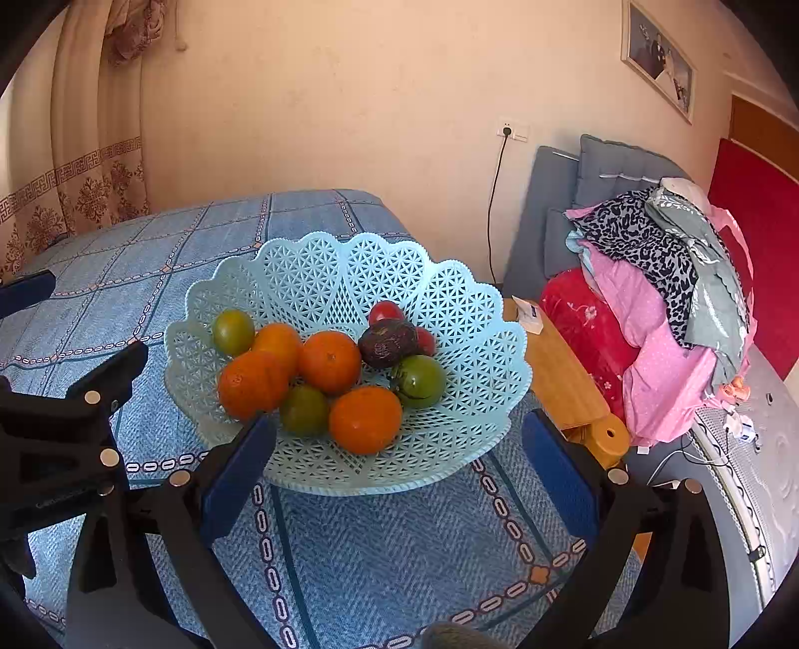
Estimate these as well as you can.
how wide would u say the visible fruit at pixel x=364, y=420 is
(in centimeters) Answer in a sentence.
From the image, the width of the visible fruit at pixel x=364, y=420 is estimated at 3.7 cm.

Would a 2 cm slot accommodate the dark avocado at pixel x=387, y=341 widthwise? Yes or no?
no

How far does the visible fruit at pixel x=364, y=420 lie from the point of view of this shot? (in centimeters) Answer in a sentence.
The visible fruit at pixel x=364, y=420 is at a depth of 14.5 cm.

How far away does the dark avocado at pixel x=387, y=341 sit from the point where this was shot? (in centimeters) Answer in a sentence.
Along the camera's viewing axis, the dark avocado at pixel x=387, y=341 is 18.6 cm out.

